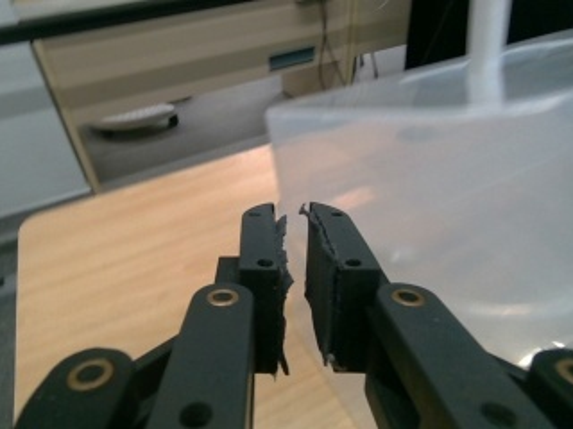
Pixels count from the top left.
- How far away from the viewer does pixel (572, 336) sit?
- Estimated at 0.32m.
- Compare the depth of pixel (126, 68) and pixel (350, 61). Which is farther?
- Pixel (350, 61).
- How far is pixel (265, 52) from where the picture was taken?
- About 1.48m.
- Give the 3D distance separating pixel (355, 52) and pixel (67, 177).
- Around 1.26m.
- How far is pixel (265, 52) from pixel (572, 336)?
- approx 1.40m
